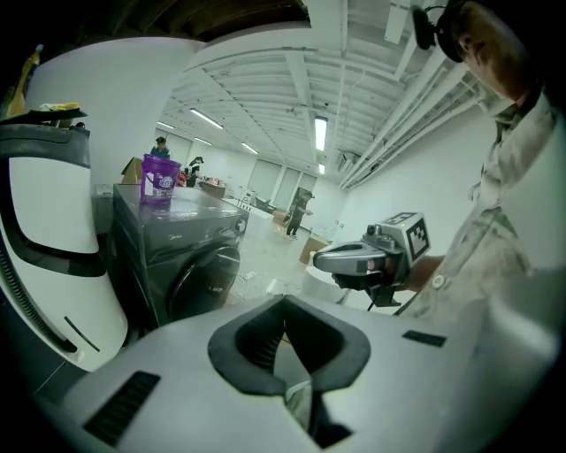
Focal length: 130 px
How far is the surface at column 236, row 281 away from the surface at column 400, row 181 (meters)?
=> 2.879 meters.
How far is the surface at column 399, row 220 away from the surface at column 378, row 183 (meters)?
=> 3.110 meters.
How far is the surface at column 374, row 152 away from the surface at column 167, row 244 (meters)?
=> 3.091 meters.
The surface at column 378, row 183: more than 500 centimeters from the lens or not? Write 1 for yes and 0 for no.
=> 0
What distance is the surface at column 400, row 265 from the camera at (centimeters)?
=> 15.4 centimeters.
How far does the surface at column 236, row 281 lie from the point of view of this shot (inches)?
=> 72.3 inches.
